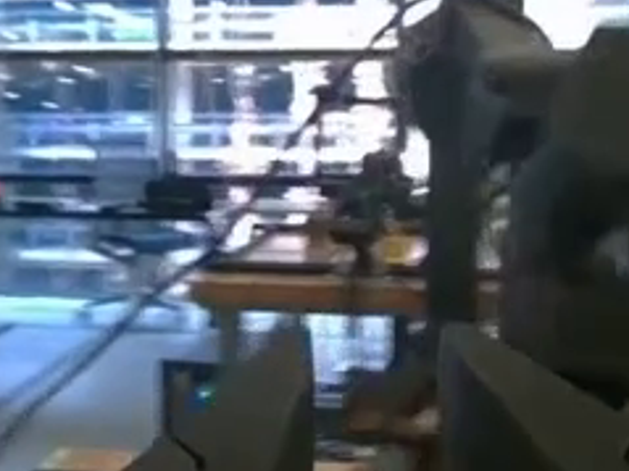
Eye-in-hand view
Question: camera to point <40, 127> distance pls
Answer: 4.98 meters.

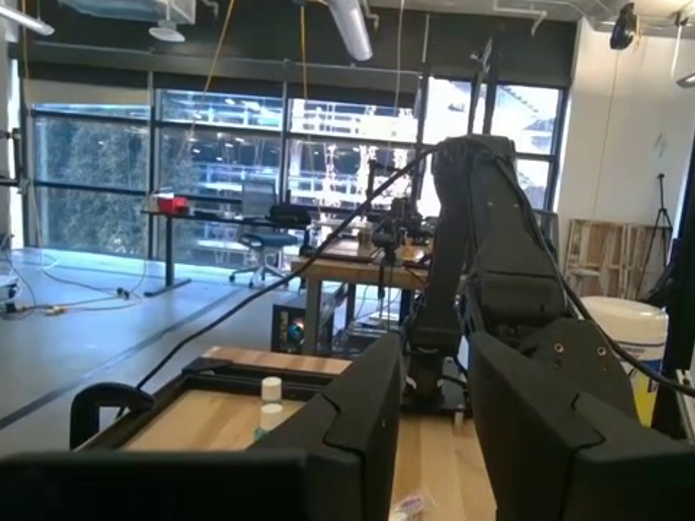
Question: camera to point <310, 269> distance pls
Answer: 2.08 meters.

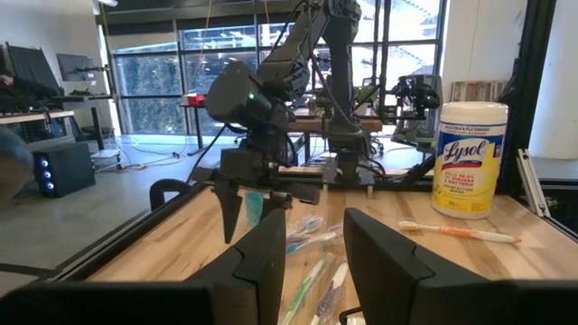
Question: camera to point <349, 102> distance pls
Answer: 0.65 meters.

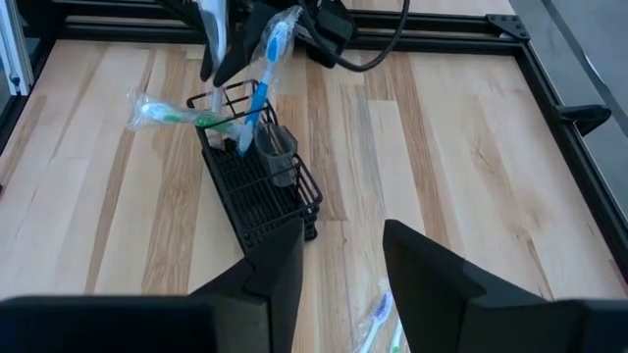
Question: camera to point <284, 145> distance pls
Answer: 0.30 meters.

